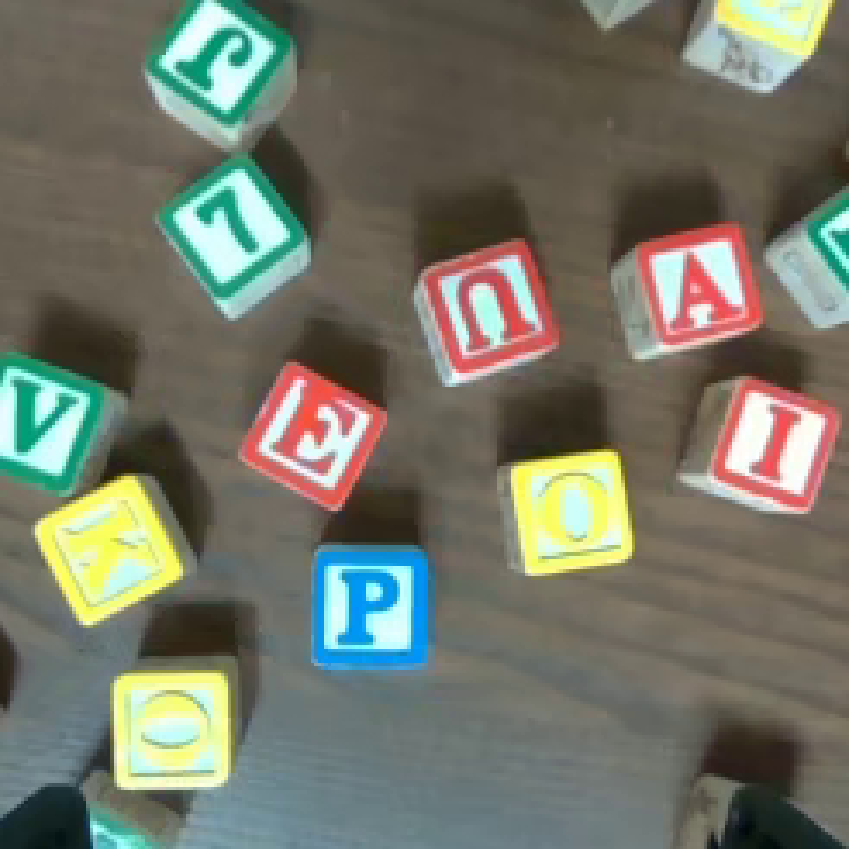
<question>Work out how far the yellow cube near <567, 505> is from the camera's viewpoint. Measure in cm. Round it. Just the number.</question>
<answer>30</answer>
<question>Give me the width of the yellow cube near <567, 505>, please. Measure in cm. Round it. Just the number.</question>
<answer>3</answer>
